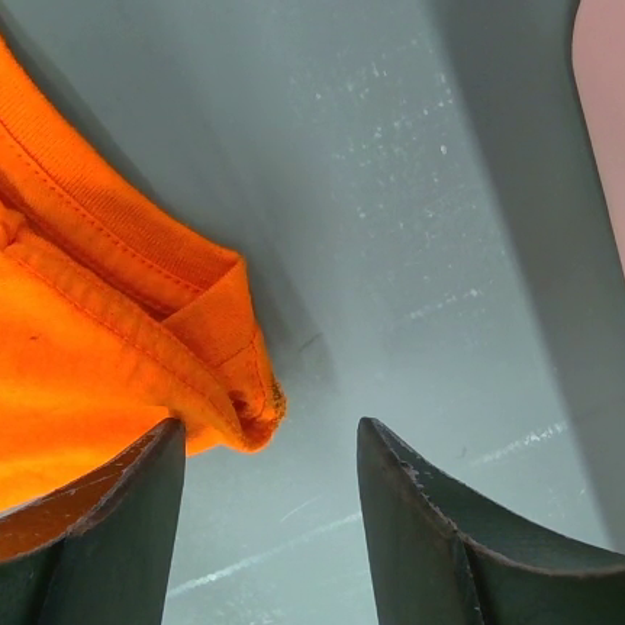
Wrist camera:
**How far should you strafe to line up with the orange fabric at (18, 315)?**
Left 6.0 cm

